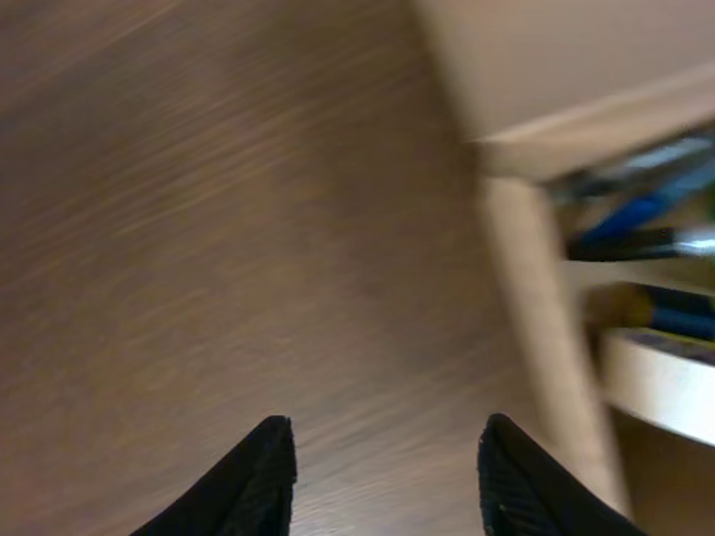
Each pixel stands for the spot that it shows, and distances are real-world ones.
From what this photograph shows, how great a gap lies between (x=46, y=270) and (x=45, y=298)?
17 millimetres

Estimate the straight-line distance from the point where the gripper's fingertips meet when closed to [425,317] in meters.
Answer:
0.158

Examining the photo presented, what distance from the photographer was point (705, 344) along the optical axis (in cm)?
19.6

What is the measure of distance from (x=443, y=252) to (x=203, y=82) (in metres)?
0.161

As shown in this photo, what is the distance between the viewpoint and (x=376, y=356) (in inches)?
10.09

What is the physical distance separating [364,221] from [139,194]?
0.131 metres

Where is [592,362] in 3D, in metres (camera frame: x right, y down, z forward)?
(0.115, 0.046, 0.229)

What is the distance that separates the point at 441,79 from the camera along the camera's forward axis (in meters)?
0.243

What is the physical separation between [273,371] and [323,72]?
0.534 ft

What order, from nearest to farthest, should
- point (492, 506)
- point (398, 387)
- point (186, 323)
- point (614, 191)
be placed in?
point (492, 506) < point (614, 191) < point (398, 387) < point (186, 323)

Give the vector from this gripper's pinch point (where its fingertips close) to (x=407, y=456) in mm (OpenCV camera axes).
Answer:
(21, 66, 160)

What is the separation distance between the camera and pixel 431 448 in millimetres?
252

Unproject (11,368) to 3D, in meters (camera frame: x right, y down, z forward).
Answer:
(-0.210, 0.061, 0.307)

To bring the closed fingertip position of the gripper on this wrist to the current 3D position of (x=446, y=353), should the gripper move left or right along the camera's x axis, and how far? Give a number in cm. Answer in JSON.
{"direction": "right", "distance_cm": 4.0}

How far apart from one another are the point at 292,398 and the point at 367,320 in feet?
0.198

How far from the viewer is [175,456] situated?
0.936 ft

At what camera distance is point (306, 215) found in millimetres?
261

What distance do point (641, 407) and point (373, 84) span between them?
0.635 feet

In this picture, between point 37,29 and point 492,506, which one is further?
point 37,29

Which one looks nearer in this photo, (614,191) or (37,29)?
(614,191)

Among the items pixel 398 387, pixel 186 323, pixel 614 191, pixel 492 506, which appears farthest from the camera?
pixel 186 323

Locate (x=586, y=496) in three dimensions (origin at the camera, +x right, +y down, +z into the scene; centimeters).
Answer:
(2.9, 2.9, 5.9)

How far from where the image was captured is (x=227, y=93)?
0.880ft

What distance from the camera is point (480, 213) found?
24.1 centimetres

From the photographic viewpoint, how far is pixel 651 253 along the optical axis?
198mm

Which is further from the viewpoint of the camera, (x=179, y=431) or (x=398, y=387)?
(x=179, y=431)

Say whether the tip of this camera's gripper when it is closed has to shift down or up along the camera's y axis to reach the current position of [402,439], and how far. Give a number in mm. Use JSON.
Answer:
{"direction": "down", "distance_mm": 57}
